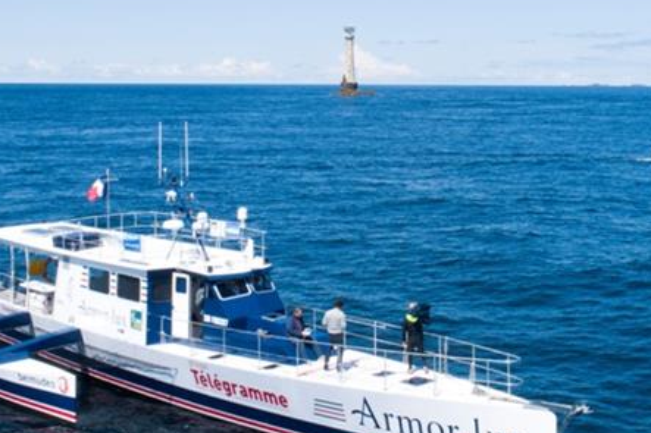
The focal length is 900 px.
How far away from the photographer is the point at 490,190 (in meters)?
70.4

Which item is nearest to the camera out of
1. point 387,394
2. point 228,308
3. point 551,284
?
point 387,394

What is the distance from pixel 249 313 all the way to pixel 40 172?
5870 cm

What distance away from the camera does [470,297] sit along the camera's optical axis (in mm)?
39231

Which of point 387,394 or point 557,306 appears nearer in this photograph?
point 387,394

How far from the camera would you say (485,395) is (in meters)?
22.2

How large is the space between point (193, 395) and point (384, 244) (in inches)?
955

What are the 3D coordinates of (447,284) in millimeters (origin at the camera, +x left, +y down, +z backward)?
(-5684, 3152, -41359)

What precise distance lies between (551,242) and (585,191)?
69.3 feet

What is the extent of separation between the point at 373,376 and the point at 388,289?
1643 centimetres

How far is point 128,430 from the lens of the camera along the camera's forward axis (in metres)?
26.7

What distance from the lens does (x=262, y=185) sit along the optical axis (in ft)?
242

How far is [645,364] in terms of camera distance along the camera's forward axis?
101 feet

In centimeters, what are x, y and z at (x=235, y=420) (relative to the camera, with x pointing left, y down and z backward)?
(256, 591, -2624)

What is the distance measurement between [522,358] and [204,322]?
11.3m

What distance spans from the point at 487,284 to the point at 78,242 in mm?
19013

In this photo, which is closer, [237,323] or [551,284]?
[237,323]

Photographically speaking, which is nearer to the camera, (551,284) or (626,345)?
(626,345)

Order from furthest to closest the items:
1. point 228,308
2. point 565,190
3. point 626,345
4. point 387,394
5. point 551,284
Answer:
point 565,190, point 551,284, point 626,345, point 228,308, point 387,394

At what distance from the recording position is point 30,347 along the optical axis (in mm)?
29051

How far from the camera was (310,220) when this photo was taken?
57.6 metres

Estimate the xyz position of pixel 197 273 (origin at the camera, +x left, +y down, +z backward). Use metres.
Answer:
(3.81, 1.72, -27.30)

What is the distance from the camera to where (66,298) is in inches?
1222
